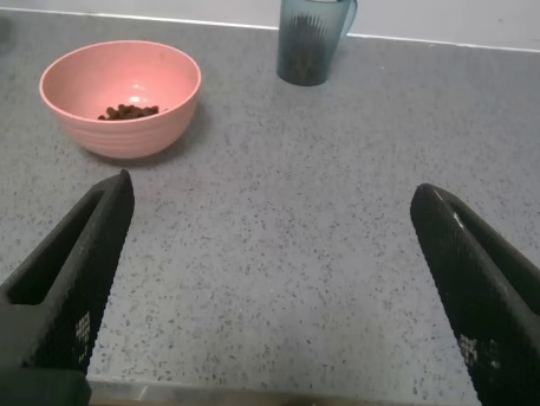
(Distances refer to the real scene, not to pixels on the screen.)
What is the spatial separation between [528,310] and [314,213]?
0.909 feet

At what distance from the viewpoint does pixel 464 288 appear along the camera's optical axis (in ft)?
0.318

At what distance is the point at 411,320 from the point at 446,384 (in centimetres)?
4.7

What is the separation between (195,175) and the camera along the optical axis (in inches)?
14.74

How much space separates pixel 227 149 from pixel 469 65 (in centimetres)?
43.1

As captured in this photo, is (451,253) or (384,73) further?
(384,73)

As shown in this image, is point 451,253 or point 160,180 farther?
point 160,180

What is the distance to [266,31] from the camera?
0.625 m

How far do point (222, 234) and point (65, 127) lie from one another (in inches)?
6.63

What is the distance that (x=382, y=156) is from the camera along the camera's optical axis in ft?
1.403

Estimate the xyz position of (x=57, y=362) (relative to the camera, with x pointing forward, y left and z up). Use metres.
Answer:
(0.069, 0.040, -0.030)

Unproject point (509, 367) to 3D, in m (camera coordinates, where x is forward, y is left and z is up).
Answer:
(0.080, -0.048, -0.033)

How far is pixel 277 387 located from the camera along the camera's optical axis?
246 millimetres

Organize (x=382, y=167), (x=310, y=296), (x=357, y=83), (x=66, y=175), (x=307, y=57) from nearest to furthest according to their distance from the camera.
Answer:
(x=310, y=296)
(x=66, y=175)
(x=382, y=167)
(x=307, y=57)
(x=357, y=83)

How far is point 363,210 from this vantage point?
0.369 m

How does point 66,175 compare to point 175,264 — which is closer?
point 175,264

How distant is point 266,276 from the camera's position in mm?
304

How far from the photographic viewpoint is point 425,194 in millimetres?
119

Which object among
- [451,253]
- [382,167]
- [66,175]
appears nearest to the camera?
[451,253]

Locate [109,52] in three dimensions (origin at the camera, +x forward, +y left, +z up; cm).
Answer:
(39.5, 17.1, 15.9)

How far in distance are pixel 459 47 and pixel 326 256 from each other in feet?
1.695

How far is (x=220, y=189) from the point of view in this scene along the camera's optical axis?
0.364 meters

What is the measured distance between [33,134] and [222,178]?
212 mm
